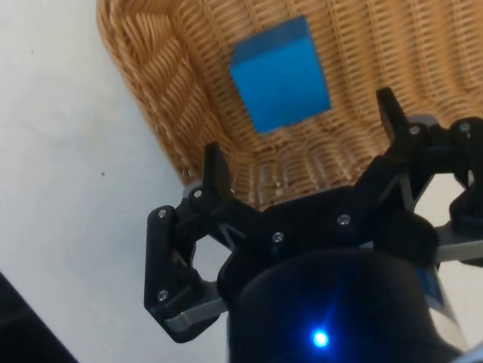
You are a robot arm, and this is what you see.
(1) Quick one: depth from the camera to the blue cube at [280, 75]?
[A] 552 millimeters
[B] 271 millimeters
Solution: B
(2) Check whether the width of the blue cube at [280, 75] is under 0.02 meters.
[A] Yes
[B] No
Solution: B
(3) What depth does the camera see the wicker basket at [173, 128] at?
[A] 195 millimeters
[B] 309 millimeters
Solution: B
